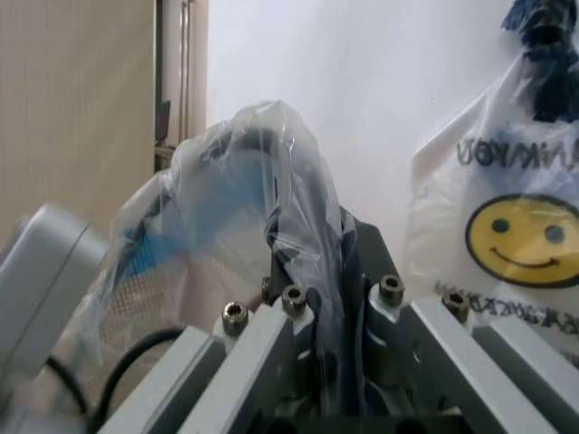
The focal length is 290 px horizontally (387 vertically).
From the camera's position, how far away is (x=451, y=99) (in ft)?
1.37

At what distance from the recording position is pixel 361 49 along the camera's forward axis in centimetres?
52.1

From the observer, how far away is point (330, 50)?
0.57 meters

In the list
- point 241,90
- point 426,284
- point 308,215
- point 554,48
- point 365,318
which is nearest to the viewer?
point 365,318

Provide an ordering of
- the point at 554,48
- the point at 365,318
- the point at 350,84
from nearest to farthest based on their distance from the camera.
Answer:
the point at 365,318
the point at 554,48
the point at 350,84

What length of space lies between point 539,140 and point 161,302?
0.43 m

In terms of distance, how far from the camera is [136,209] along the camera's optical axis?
200 millimetres

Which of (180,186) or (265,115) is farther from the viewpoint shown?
(180,186)

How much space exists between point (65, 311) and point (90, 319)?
9.6 cm

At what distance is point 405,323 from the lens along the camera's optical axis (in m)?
0.08

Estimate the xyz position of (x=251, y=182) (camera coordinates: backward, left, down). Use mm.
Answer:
(-154, 18, -14)

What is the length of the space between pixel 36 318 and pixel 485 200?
45.0cm

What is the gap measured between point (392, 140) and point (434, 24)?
13.7 centimetres

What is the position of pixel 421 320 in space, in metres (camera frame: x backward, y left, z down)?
(-0.075, -0.034, 0.019)

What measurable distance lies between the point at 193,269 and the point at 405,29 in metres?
0.44

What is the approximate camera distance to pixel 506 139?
14.56 inches

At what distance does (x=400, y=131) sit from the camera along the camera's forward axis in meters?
0.47

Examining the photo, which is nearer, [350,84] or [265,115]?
[265,115]

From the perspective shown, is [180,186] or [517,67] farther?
[517,67]

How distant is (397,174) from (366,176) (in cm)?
5.7

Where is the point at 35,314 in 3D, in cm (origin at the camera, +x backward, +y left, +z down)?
(-10.7, 9.3, 2.6)

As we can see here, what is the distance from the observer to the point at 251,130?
0.14 metres

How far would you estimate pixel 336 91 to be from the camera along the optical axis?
55.9 centimetres
